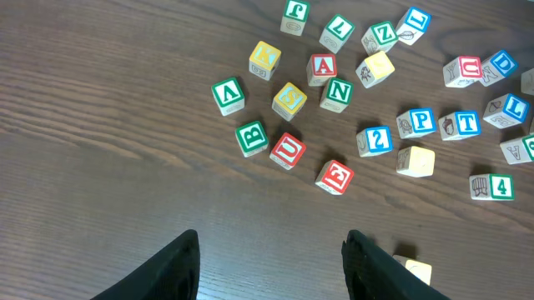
the yellow-topped cube @ [264, 59] in-plane TCP correction ... Left by 6 mm, then up by 27 mm
Vertical gripper aim correction toward the red-lettered cube @ [321, 69] (wrist cam) ... Up
the red-lettered cube @ [321, 69] horizontal side vs hand ... Right
the red-edged block @ [289, 148] sideways distance from gripper ... Right by 24 mm
